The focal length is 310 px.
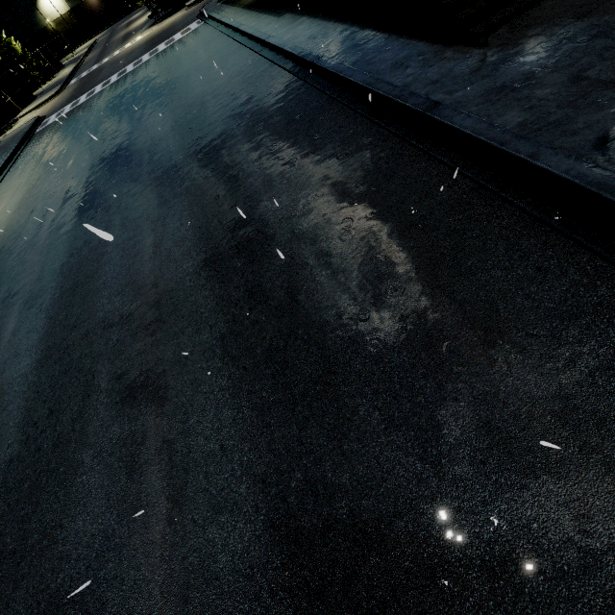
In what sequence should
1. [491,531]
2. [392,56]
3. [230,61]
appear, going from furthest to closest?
[230,61] > [392,56] > [491,531]

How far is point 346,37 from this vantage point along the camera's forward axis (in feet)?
27.9

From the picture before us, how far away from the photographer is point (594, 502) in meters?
2.20

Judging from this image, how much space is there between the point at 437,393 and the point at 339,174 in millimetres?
4186

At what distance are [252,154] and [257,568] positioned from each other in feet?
24.8

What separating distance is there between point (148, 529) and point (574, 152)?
6381 mm

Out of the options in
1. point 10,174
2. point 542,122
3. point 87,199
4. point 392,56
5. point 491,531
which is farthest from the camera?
point 10,174

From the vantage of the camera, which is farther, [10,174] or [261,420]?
[10,174]

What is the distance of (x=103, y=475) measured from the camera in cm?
387

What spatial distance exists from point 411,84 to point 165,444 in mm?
7275

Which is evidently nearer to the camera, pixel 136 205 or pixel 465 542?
pixel 465 542

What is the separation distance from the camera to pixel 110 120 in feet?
49.9

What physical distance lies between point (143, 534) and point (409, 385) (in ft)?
10.6

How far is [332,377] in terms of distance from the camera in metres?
3.46

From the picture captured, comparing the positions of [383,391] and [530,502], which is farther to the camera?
[383,391]

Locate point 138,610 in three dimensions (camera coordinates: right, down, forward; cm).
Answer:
(-158, 285, 289)

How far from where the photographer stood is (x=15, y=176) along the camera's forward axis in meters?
16.2

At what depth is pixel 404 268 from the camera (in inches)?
154

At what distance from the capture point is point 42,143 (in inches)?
735

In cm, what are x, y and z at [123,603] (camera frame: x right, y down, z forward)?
(-178, 286, 297)

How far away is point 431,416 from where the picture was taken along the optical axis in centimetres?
288

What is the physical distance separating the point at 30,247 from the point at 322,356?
10703 millimetres

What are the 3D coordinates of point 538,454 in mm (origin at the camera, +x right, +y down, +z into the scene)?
(1842, 1168, 2451)
